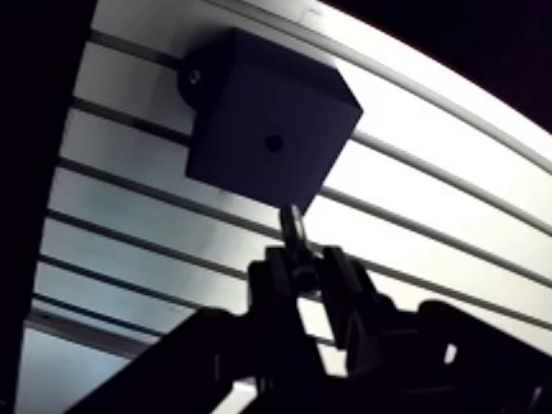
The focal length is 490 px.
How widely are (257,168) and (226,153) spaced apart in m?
0.019

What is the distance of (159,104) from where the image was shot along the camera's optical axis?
31.7cm

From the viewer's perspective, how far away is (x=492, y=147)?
0.355 metres

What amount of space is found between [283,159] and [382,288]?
0.210m

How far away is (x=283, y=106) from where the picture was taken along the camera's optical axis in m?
0.251

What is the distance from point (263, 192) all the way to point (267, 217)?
97 millimetres

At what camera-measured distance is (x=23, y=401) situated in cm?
48.2

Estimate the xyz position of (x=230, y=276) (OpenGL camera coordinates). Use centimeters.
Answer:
(-3.8, -5.8, -40.8)

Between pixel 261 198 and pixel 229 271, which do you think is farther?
pixel 229 271

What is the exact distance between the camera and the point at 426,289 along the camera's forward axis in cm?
43.3

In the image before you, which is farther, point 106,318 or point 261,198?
point 106,318

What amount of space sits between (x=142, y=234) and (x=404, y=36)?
24.8 centimetres

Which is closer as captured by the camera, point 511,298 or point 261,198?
point 261,198

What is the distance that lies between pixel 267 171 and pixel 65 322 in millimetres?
281

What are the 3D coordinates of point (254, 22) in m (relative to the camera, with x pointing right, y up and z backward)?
(-0.011, 0.116, -0.294)

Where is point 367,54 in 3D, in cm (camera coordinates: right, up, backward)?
(6.2, 10.1, -31.1)

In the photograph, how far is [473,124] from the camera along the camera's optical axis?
1.156ft

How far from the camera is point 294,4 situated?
0.289m

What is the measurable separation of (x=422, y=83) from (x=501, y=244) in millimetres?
179

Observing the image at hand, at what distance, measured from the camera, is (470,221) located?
1.291ft

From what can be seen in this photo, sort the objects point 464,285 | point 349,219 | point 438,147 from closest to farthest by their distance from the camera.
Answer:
point 438,147, point 349,219, point 464,285

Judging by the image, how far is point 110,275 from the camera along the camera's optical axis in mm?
397

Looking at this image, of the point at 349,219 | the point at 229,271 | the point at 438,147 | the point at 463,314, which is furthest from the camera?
the point at 229,271
